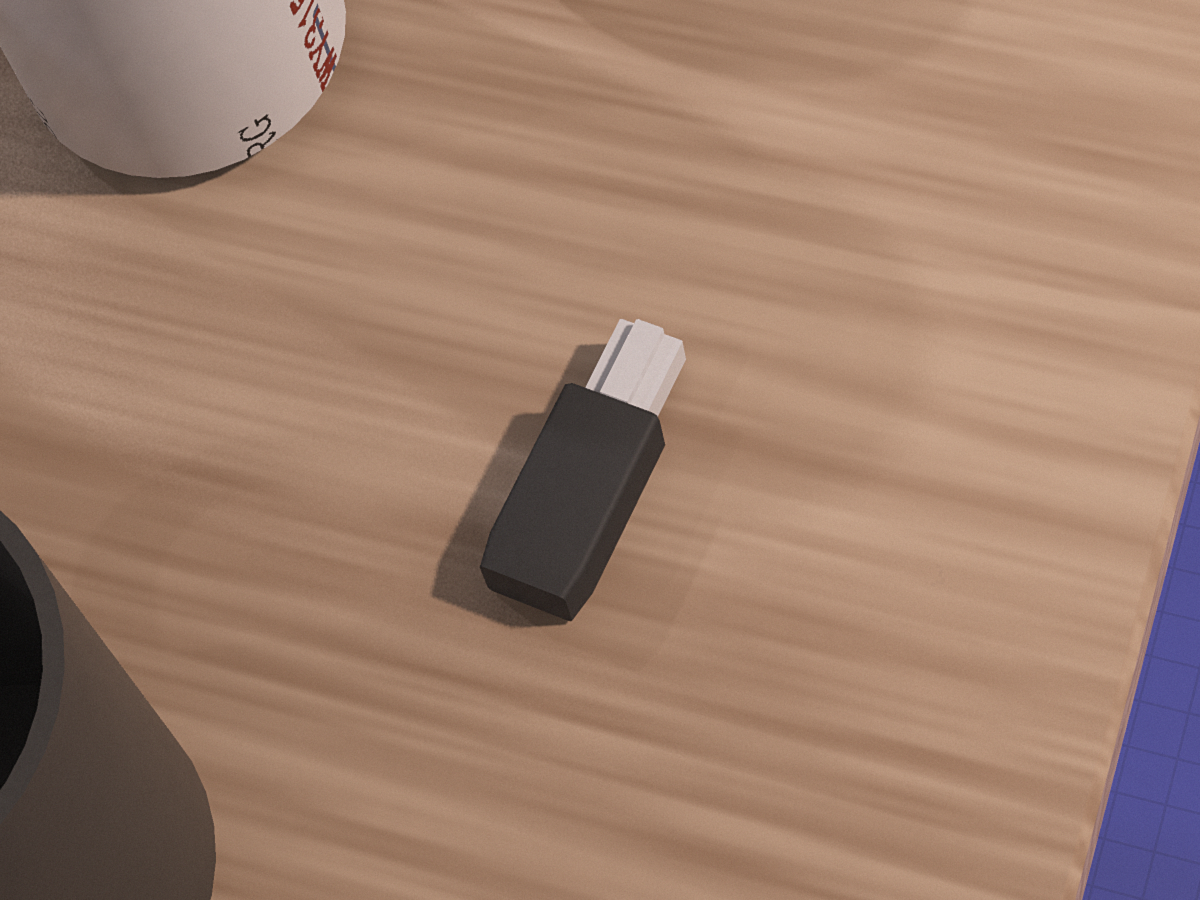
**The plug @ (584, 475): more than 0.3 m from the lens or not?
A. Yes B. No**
A.

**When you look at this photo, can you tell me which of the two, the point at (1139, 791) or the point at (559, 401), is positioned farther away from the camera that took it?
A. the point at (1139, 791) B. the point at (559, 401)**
A.

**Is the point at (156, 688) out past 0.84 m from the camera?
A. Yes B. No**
B.

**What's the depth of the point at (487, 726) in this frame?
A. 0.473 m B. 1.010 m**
A.

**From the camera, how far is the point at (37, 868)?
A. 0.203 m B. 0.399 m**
B.

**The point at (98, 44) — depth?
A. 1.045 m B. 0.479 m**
B.

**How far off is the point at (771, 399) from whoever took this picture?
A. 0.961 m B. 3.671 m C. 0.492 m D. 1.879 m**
C.

